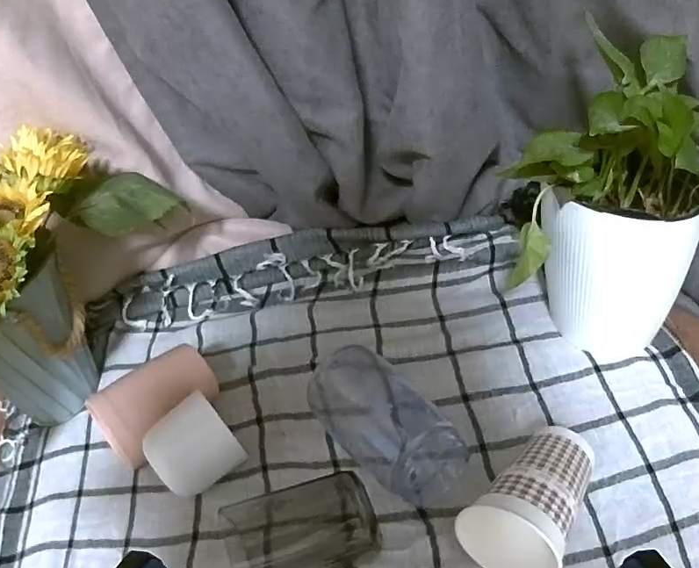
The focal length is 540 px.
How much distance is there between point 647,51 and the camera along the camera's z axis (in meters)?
0.347

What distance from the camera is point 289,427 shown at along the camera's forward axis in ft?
1.447

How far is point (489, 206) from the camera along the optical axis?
56.9cm

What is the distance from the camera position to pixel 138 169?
518 mm

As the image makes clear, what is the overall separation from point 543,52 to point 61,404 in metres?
0.582

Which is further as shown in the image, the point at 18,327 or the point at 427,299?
the point at 427,299

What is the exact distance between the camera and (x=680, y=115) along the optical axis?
0.293 metres

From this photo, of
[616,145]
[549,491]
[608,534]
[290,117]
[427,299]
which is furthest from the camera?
[427,299]

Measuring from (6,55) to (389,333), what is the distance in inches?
17.99

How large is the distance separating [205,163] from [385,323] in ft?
0.894

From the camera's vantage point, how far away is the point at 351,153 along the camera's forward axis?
52.2 centimetres

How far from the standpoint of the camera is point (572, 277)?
41.5 centimetres

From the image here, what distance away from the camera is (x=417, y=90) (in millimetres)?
432

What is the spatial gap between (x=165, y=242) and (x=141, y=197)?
0.113m

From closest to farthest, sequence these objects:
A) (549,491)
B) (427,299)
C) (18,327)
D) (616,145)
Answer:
(549,491)
(616,145)
(18,327)
(427,299)

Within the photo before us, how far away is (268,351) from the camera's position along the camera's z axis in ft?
1.703

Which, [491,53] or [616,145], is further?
[491,53]

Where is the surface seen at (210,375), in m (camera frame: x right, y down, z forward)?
(-0.121, 0.076, 0.455)

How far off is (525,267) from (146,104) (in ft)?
1.381

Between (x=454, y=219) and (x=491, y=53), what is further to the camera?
(x=454, y=219)

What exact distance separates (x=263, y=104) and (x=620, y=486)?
0.428 metres

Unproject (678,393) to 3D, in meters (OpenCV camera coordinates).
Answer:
(0.279, 0.082, 0.393)

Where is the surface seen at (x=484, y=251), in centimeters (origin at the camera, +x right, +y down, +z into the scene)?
(14.3, -3.7, 56.9)
